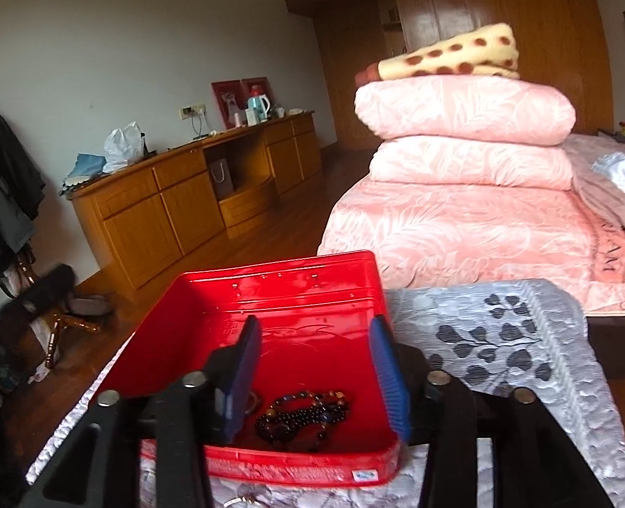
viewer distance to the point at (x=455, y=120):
26.4 inches.
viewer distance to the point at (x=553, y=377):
7.4 inches.
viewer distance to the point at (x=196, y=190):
66.8 inches.
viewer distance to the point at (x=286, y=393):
10.1 inches.
